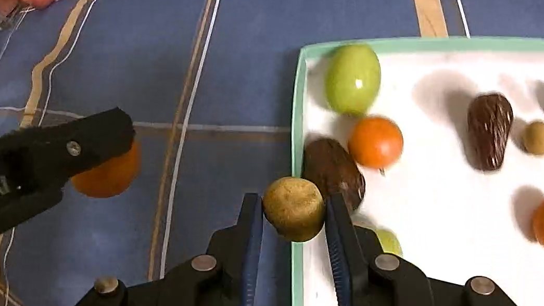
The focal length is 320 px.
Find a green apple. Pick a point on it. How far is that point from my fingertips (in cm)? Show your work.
Where the fingertips would meet: pixel (292, 208), depth ≈ 12.9 cm
Green apple: pixel (353, 78), depth ≈ 20.1 cm
Forward = object depth - fingertip depth = 20.1 - 12.9 = 7.2 cm
Right of the fingertips ≈ 3.9 cm
Down from the fingertips ≈ -6.3 cm
Distance = √(forward² + right² + down²) = √(7.2² + 3.9² + (-6.3)²) = 10.3 cm
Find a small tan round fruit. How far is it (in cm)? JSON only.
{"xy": [294, 208], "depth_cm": 11.1}
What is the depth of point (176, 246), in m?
0.202
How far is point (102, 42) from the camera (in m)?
0.312
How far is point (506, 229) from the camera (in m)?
0.169
